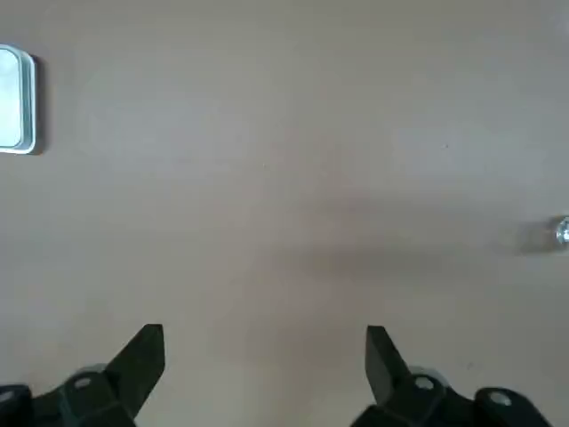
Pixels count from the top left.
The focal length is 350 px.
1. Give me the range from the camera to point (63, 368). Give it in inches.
23.4 in
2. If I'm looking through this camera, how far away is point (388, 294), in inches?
23.8 in
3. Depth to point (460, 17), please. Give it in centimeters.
54.4 cm
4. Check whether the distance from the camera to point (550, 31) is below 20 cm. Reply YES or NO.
NO
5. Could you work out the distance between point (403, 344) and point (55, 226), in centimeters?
63.1 cm
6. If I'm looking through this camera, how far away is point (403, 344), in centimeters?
61.9 cm
